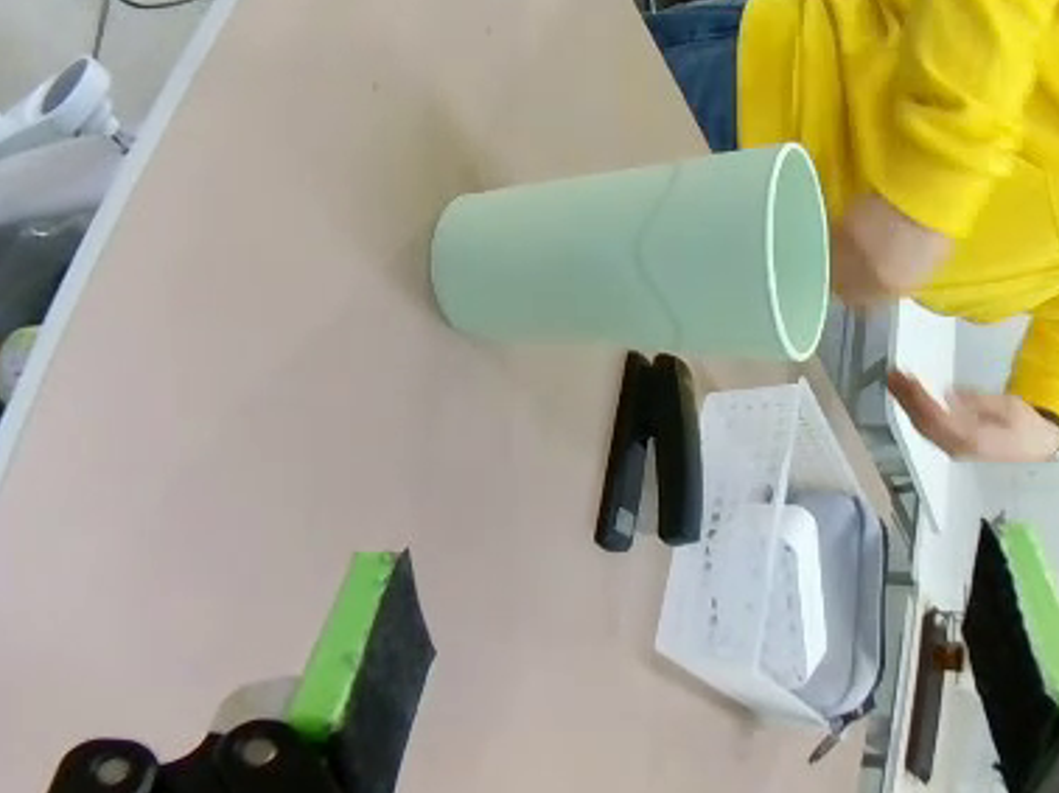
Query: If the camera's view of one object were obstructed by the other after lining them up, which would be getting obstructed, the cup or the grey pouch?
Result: The grey pouch
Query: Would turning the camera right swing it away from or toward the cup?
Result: Toward
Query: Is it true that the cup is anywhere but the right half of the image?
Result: No
